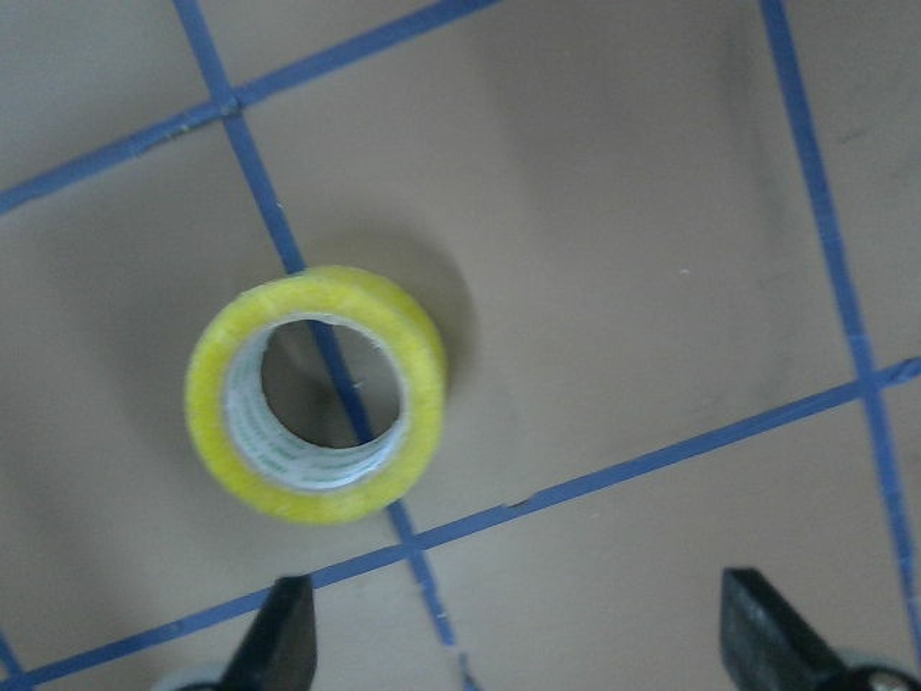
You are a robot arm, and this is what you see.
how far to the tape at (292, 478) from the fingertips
17.0 centimetres
